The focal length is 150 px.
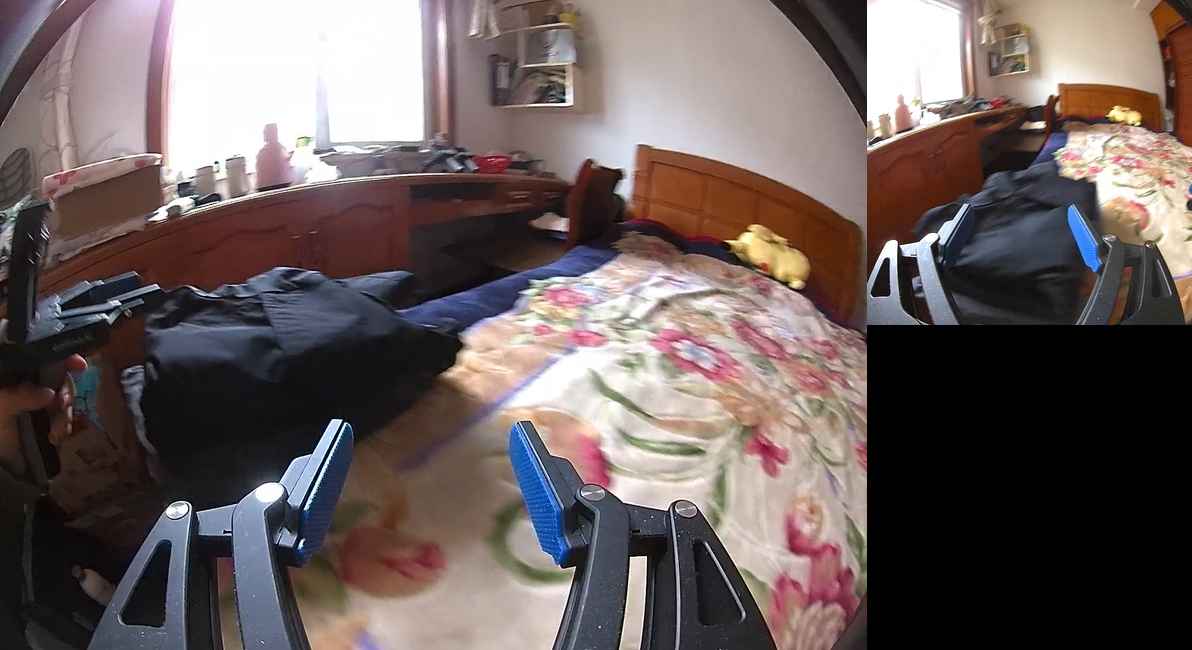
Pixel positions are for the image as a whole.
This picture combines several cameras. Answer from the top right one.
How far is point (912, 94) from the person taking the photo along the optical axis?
87.0 centimetres

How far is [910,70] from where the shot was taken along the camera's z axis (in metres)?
0.775

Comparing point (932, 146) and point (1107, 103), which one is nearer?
point (932, 146)

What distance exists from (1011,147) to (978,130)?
33.4 centimetres

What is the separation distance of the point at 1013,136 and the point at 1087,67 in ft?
4.266

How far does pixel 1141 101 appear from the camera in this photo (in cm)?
146.7

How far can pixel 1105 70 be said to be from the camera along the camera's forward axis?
1.535 meters

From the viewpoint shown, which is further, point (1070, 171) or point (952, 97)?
point (952, 97)

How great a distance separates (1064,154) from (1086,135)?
527mm

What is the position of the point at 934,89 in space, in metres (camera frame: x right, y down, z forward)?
(-0.849, -0.678, 1.110)

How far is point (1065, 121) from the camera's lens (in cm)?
159.2

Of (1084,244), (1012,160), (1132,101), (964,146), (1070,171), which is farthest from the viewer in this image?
(1132,101)

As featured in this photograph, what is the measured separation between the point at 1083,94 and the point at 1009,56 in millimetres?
1056

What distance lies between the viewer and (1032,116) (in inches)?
72.78

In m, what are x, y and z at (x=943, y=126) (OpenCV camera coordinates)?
(-0.440, -0.192, 0.699)

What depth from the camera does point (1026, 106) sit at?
1.939 metres

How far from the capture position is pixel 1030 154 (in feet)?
3.814
